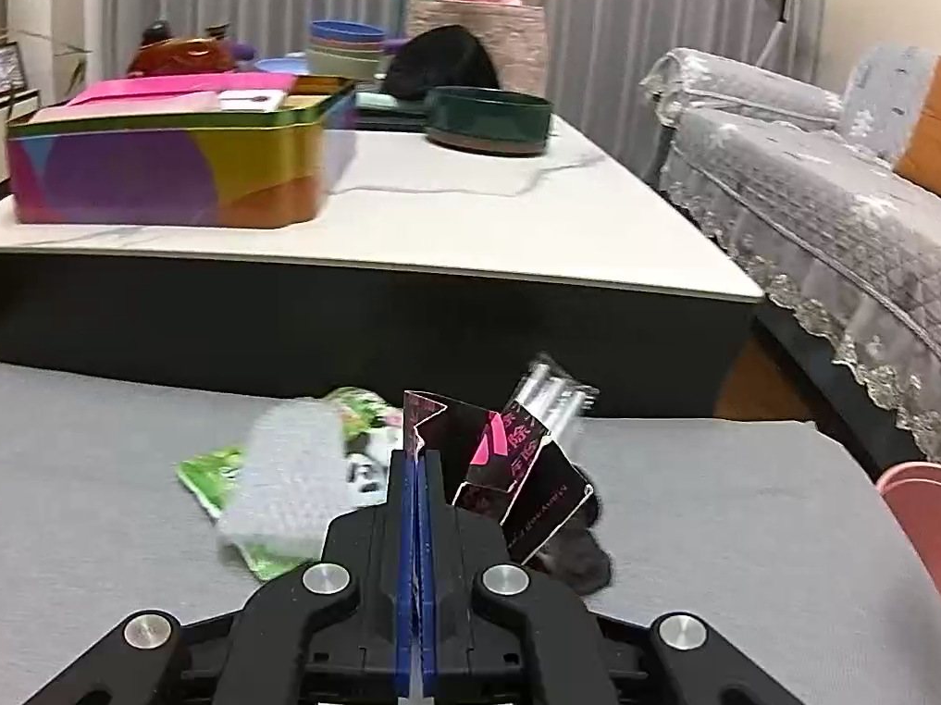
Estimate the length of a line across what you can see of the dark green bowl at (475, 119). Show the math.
Real size ≈ 13.3 cm
Opposite edges: (428, 116), (550, 125)
Apparent size = sqrt((550 - 428)^2 + (125 - 116)^2) = 122 px
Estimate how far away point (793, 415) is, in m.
0.874
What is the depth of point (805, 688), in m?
0.182
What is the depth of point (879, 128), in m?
1.258
